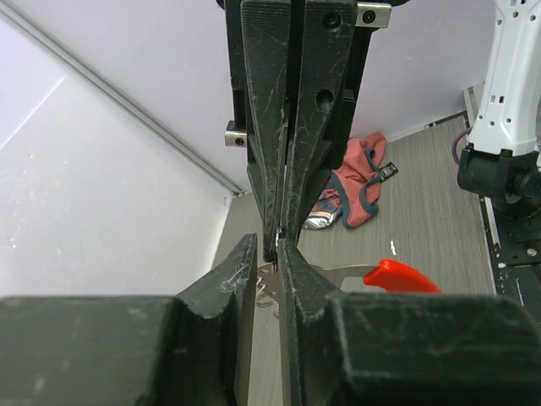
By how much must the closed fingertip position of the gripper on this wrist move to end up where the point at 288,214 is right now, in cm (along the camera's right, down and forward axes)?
(1.1, -1.2, 0.5)

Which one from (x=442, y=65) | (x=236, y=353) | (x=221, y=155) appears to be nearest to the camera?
(x=236, y=353)

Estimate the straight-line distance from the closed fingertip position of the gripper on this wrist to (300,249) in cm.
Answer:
63.7

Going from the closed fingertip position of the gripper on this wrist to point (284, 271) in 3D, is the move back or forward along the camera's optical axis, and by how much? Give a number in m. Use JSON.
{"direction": "back", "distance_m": 0.048}

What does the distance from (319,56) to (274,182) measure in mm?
60

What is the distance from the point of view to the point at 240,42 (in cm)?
16.1

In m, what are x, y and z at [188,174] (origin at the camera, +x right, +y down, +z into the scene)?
(-0.253, -0.092, 1.026)

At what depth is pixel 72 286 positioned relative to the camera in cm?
71.9

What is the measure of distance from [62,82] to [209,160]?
43.3cm

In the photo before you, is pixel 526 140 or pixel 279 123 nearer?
pixel 279 123

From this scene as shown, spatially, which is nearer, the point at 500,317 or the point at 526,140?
the point at 500,317

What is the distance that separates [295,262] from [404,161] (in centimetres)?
67.6

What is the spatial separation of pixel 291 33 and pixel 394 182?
1.988 feet

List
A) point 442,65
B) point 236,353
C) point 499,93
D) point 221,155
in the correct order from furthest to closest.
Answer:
point 221,155, point 442,65, point 499,93, point 236,353

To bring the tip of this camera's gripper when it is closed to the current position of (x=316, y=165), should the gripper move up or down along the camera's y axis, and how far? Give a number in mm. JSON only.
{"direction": "up", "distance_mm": 37}

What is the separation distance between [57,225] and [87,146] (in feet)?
0.684

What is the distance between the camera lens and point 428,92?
716mm

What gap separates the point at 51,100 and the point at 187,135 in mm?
343

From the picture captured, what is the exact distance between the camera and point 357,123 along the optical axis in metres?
0.818

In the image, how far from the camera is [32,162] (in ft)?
2.344

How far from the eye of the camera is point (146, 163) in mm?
922

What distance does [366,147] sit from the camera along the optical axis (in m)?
0.764

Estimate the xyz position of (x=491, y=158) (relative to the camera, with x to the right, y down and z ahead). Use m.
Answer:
(0.286, -0.059, 0.424)

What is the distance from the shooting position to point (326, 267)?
695 millimetres

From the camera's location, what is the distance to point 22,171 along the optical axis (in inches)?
27.46

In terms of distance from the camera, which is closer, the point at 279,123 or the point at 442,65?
the point at 279,123

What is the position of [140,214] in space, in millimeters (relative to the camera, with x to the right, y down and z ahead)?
(-344, 26, 876)
